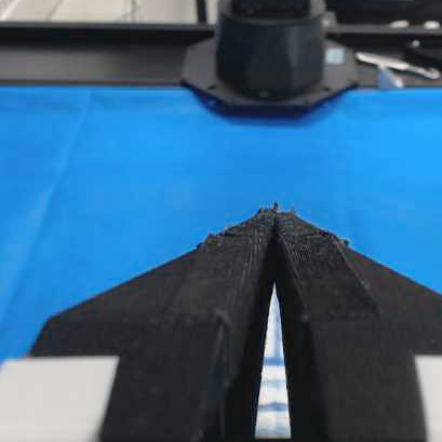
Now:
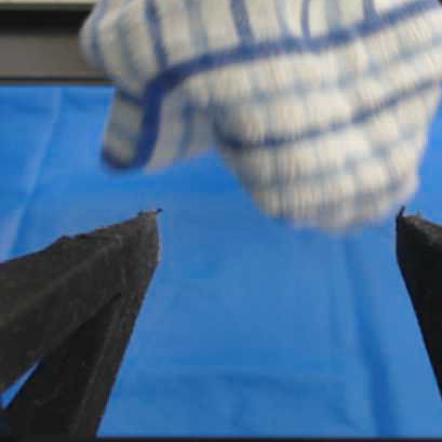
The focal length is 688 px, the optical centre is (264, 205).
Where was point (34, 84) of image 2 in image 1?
[63, 86]
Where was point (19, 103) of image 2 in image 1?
[51, 101]
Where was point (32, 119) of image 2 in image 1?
[62, 114]
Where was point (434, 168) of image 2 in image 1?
[431, 157]
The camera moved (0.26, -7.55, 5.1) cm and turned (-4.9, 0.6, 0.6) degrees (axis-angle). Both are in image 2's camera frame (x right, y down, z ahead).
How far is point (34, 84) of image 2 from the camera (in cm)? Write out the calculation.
In image 1: (63, 86)
Lens distortion: small
Without the rotation = (63, 86) rotated by (4.9, -0.6, -0.6) degrees = (50, 26)
Shift in y = 26 − 84 = -58 px
Pixels from centre = 26 − 205 = -179 px
Depth = (focal length × move down − pixels from centre × move ahead) / shift = (688 × (-7.55) − (-179) × 5.1) / (-58) = (-5194.4 − (-912.9)) / (-58) = -4281.5 / (-58) = 73.8 cm
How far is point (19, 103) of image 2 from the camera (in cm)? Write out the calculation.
In image 1: (51, 101)
Lens distortion: small
Without the rotation = (51, 101) rotated by (4.9, -0.6, -0.6) degrees = (38, 42)
Shift in y = 42 − 103 = -61 px
Pixels from centre = 42 − 205 = -163 px
Depth = (focal length × move down − pixels from centre × move ahead) / shift = (688 × (-7.55) − (-163) × 5.1) / (-61) = (-5194.4 − (-831.3)) / (-61) = -4363.1 / (-61) = 71.5 cm
